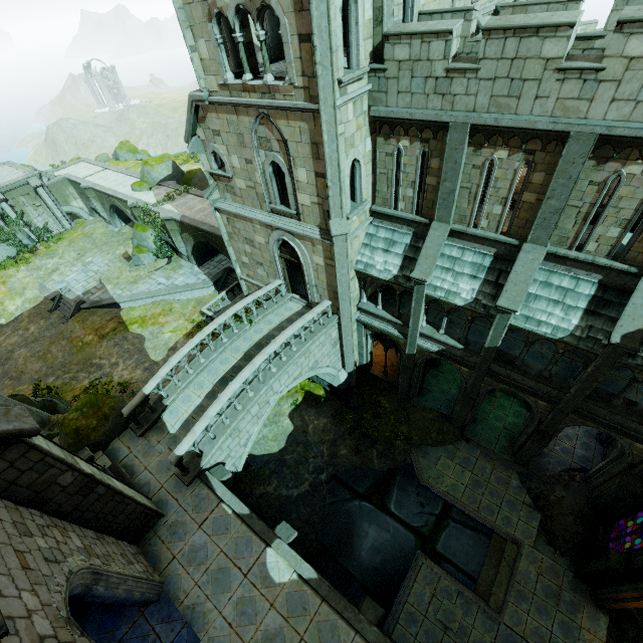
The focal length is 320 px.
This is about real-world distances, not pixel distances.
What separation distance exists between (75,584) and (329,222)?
11844 millimetres

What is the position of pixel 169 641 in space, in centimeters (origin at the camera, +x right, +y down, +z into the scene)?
(-407, 855, 859)

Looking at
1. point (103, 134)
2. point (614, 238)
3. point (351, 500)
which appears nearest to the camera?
point (614, 238)

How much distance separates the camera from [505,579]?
13.4 m

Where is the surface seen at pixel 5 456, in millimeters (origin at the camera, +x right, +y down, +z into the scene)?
(-6158, 2634, 6266)

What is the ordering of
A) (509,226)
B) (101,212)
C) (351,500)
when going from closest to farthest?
(509,226)
(351,500)
(101,212)

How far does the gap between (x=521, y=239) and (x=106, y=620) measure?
17.2m

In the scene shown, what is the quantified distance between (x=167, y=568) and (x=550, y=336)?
14396mm

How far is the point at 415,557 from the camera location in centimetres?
1434

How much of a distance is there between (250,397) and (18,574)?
789cm

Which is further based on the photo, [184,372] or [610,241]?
[184,372]

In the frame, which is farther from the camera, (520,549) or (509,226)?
(520,549)

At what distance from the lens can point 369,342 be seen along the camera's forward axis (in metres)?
18.6

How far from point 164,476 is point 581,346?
49.4ft

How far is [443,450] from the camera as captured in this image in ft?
56.4

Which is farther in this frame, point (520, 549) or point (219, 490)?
point (520, 549)

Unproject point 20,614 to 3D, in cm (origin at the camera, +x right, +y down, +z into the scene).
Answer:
(-421, 410, 450)

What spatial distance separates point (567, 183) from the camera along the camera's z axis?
9.11 m

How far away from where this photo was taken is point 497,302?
11.1m

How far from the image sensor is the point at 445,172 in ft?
35.8

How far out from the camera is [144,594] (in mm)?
8602

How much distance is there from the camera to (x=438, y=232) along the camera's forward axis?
12227mm

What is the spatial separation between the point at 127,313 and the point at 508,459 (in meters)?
29.0
